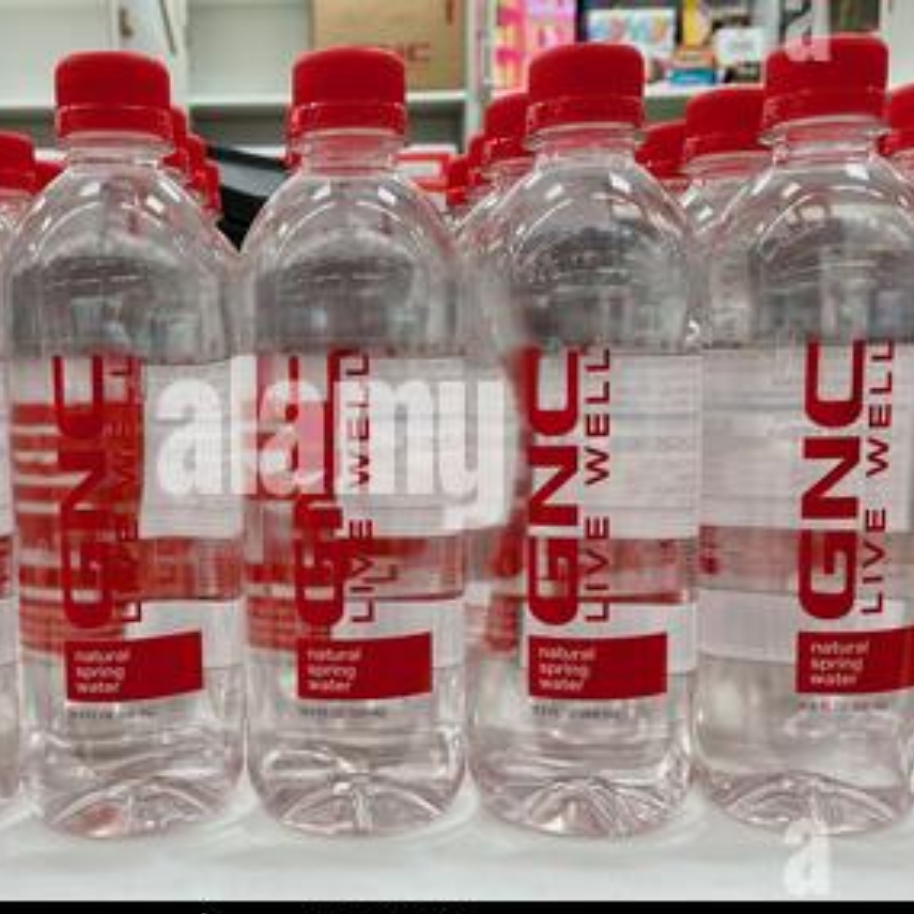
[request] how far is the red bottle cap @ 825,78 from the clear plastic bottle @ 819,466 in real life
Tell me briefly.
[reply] 100 millimetres
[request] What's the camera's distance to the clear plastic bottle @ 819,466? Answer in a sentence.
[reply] I'd estimate 389 millimetres.
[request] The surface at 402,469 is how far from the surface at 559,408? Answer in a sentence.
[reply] It comes to 45 millimetres.
